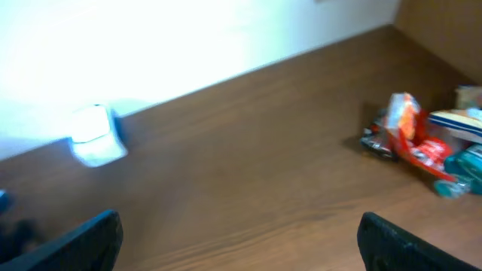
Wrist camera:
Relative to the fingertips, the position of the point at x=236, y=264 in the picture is lower.
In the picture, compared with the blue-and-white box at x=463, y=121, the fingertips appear lower.
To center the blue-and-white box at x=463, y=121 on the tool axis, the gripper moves 33.4 cm to the right and 6.1 cm down.
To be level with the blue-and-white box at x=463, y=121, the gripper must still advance 26.8 cm.
